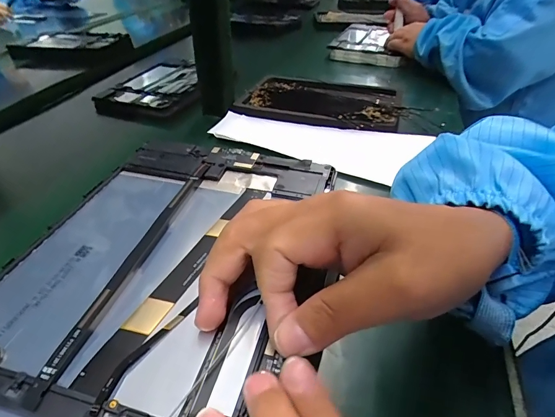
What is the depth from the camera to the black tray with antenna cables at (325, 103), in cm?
58.2
